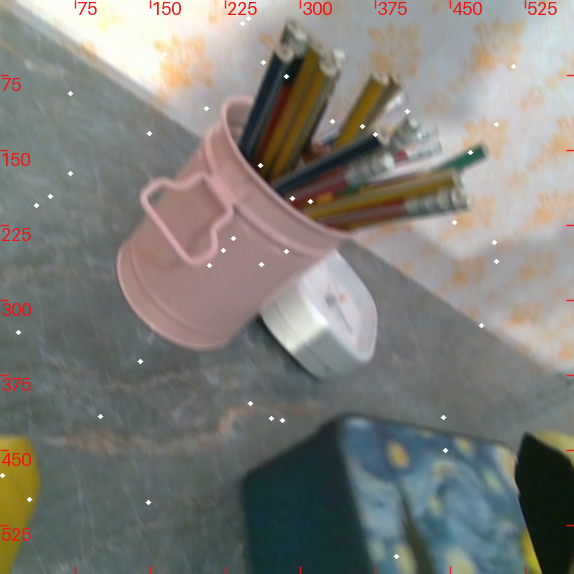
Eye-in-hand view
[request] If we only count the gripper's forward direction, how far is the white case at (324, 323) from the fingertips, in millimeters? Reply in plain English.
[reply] 203 millimetres along the approach axis.
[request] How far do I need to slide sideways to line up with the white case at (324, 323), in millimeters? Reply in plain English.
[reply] Probably 32 millimetres to the right.
